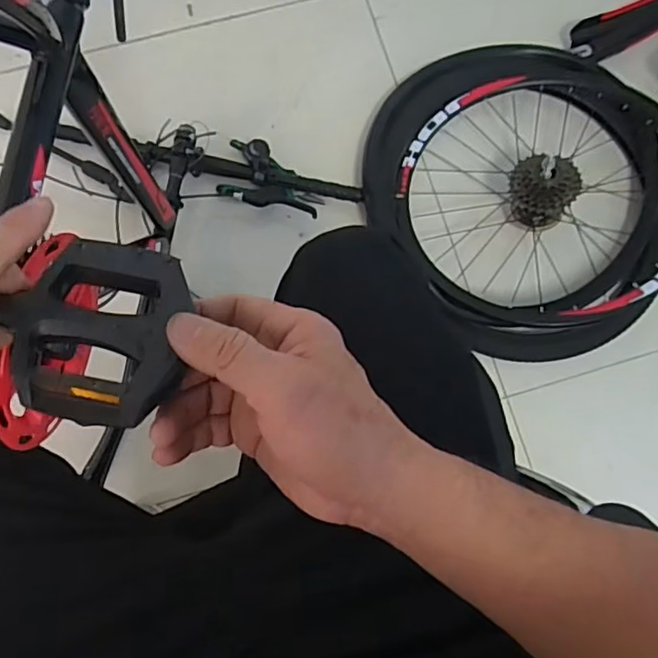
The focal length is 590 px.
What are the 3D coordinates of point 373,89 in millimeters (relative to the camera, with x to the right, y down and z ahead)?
(73, -418, 1059)

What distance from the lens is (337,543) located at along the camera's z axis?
1.389ft

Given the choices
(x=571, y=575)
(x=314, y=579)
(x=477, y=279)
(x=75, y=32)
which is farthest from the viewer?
(x=477, y=279)

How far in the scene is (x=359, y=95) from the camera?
1.06 m

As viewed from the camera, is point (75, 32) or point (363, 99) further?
point (363, 99)

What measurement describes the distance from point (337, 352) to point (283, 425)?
0.05 metres

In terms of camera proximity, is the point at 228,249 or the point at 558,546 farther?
the point at 228,249

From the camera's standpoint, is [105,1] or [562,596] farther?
[105,1]

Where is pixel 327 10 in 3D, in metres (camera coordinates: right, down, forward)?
(-0.007, -0.567, 1.071)

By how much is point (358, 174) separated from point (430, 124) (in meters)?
0.15

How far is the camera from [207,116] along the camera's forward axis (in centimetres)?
102.6

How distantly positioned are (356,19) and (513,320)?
1.979ft

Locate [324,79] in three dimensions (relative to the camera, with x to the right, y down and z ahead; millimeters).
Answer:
(-13, -441, 1059)

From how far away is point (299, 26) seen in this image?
1.06 metres

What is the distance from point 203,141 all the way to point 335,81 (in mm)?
273

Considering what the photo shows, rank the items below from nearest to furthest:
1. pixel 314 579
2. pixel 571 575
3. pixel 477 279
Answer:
1. pixel 571 575
2. pixel 314 579
3. pixel 477 279

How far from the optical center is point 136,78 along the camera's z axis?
0.99 m

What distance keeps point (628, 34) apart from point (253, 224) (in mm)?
732

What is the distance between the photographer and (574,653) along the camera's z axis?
29.0cm

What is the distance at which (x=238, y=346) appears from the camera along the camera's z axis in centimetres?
26.9

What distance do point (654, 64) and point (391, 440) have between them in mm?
1136

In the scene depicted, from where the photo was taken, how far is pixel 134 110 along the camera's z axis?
3.244 feet

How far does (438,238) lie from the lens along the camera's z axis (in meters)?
1.02
